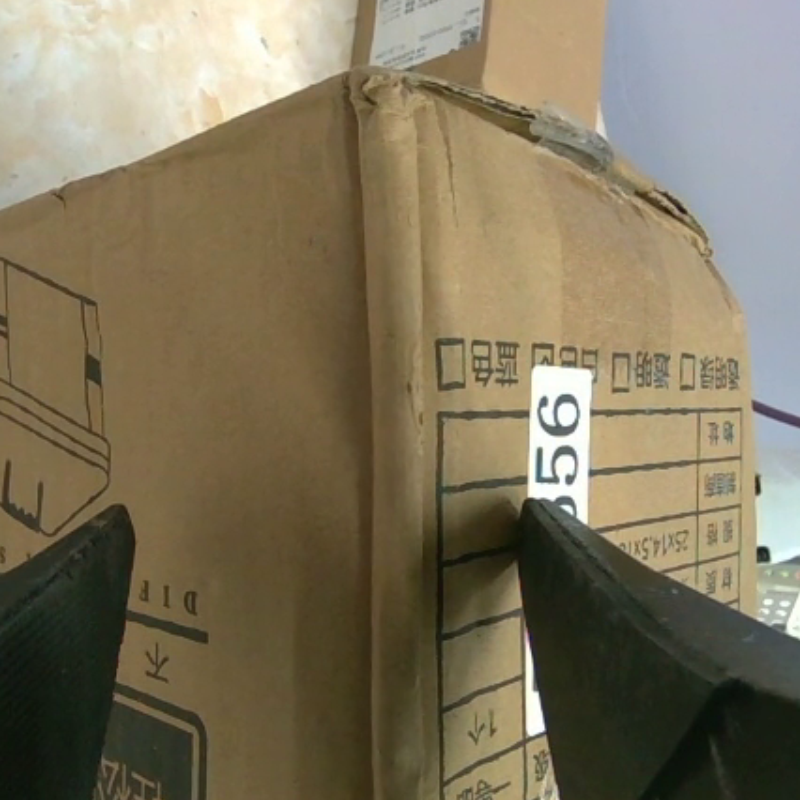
is it lined up with the box at pixel x=489, y=25 within 5 centimetres or not No.
How far to the left or right of where the gripper is pointing is the white shipping label at pixel x=562, y=385? Roughly is fine. Answer in a sentence. The arm's lateral step to align the jaws with the white shipping label at pixel x=562, y=385 is 5 centimetres to the right.
what's the forward distance to the box at pixel x=489, y=25 from the fingertips along the tool axis
Roughly is fine. Answer in a sentence. Along the gripper's pointing direction, the box at pixel x=489, y=25 lies ahead of the fingertips by 33 centimetres.
